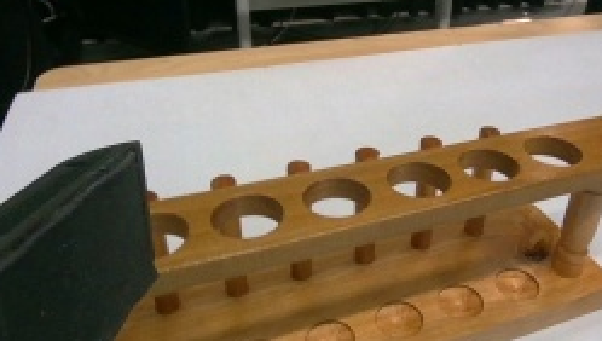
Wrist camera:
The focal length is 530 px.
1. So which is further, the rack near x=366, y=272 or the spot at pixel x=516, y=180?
the rack near x=366, y=272
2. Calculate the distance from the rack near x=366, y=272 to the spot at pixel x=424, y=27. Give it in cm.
216.7 centimetres
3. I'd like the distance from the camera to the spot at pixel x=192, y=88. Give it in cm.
44.2 centimetres
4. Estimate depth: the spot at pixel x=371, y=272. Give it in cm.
24.5 centimetres
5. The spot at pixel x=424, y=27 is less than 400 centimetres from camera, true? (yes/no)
yes
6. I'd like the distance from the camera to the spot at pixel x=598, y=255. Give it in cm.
26.7 centimetres
